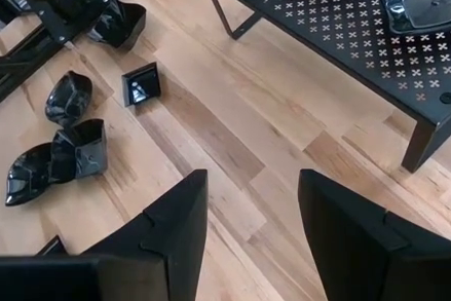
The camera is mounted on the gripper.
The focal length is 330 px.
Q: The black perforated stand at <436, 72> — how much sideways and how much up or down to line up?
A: Right: 15.6 centimeters, then up: 0.2 centimeters
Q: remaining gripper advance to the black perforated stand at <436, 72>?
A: About 16.5 centimeters
